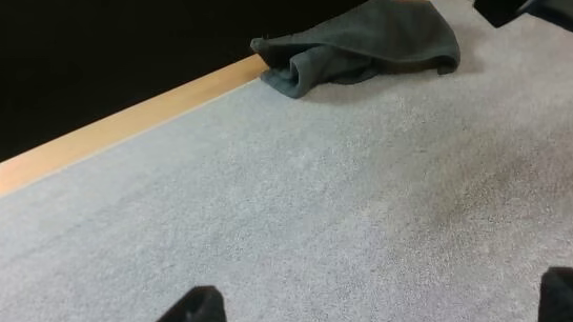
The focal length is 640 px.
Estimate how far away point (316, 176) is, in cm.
61.7
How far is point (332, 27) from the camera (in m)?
0.714
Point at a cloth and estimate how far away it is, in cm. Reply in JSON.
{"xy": [391, 36], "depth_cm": 73.0}
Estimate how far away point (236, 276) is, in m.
0.529
